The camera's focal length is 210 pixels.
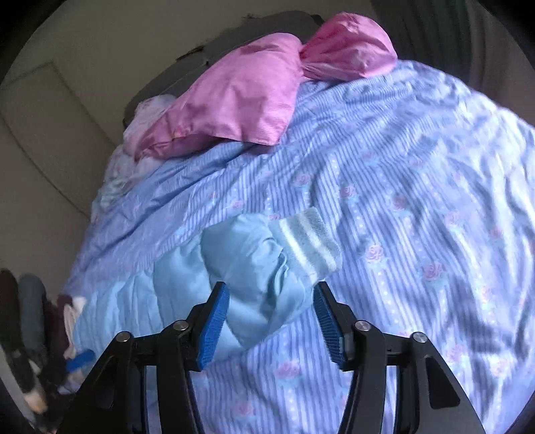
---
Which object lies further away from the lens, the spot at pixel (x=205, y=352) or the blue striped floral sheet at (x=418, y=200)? the blue striped floral sheet at (x=418, y=200)
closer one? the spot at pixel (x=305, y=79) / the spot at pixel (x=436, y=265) the spot at pixel (x=436, y=265)
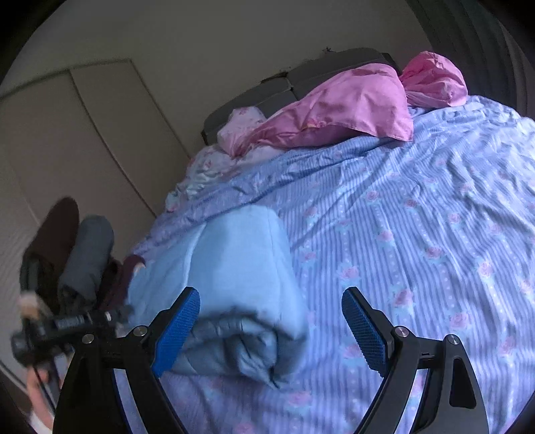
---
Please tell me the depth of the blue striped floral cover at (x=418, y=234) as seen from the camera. 20.3 cm
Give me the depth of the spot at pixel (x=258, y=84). 161.3 cm
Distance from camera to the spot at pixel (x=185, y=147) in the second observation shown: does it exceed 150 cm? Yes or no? yes
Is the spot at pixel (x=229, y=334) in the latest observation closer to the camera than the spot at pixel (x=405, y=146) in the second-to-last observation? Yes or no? yes
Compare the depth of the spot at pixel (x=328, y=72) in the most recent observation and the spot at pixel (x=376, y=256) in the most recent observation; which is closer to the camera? the spot at pixel (x=376, y=256) in the most recent observation
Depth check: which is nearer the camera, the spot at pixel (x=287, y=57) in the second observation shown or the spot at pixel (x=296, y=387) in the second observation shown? the spot at pixel (x=296, y=387) in the second observation shown
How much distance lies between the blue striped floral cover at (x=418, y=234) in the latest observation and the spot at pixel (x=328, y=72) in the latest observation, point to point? 171.2 cm
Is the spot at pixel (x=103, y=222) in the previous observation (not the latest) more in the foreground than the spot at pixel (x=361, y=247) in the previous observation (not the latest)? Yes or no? no
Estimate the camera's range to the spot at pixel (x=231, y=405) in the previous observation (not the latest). 14.9 cm
